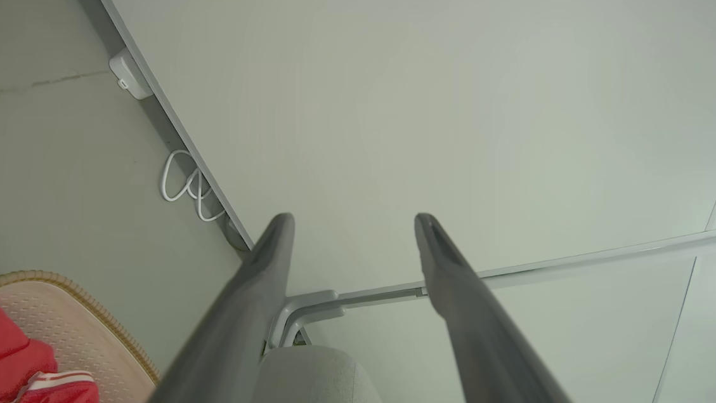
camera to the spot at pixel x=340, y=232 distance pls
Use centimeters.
81.9 cm.

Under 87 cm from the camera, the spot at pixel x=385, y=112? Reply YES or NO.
YES.

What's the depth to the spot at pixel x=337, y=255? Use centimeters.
86.3 cm.

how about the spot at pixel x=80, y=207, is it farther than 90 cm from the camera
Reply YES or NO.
NO.

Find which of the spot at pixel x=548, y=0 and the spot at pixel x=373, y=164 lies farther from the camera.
The spot at pixel x=373, y=164.

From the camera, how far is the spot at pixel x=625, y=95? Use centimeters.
58.6 cm.

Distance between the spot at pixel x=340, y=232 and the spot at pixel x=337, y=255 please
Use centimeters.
8.2 cm.

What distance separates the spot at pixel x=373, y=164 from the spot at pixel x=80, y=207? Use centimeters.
54.5 cm.

